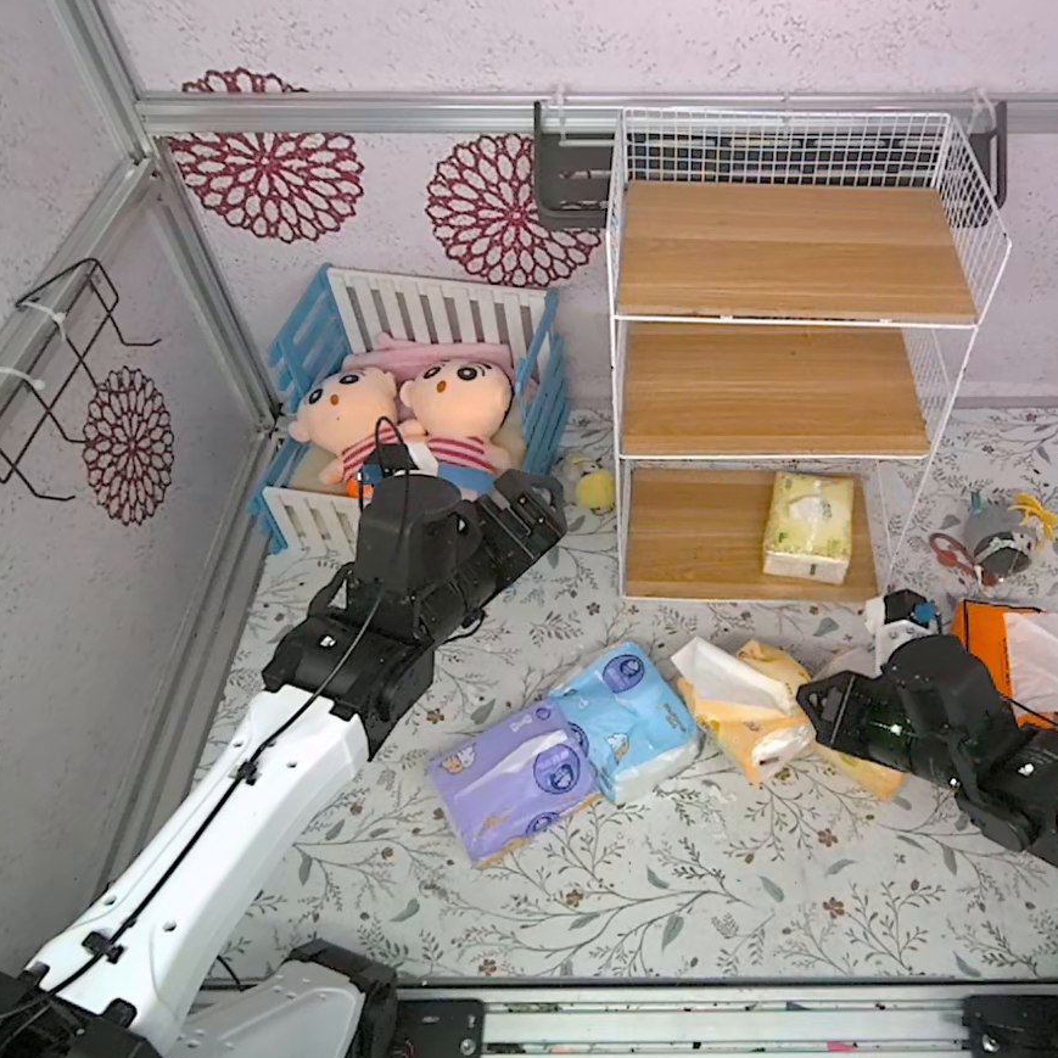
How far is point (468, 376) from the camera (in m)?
1.024
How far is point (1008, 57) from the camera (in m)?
0.929
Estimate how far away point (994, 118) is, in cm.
93.6
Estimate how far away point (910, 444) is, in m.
0.860
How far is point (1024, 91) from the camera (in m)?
0.957
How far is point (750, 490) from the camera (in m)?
1.112
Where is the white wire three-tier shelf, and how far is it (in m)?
(795, 297), 0.740 m
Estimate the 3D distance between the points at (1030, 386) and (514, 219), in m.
0.738
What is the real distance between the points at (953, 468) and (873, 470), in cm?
10.8
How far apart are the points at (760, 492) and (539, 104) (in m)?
0.502
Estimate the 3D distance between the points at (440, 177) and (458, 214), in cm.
5.1
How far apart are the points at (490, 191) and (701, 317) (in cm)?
43.0
